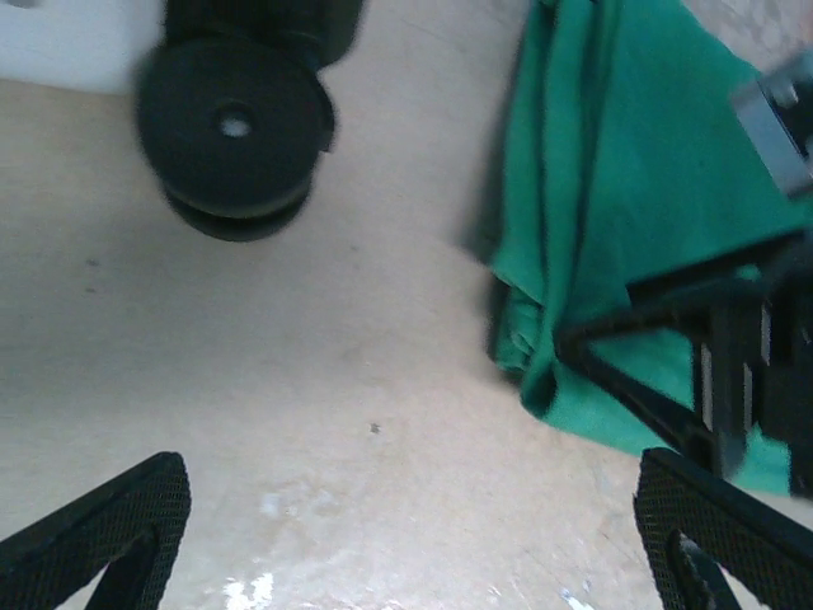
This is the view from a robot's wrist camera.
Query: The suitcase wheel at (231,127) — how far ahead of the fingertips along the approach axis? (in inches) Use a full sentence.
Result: Looking down the gripper's axis, the fingertips are behind the suitcase wheel at (231,127) by 3.7 in.
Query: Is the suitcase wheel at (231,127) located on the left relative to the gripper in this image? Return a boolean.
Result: true
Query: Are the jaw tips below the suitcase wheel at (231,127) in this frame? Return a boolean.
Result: True.
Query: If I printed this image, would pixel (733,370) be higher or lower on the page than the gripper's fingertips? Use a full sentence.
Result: In the image, pixel (733,370) appears higher than the gripper's fingertips.
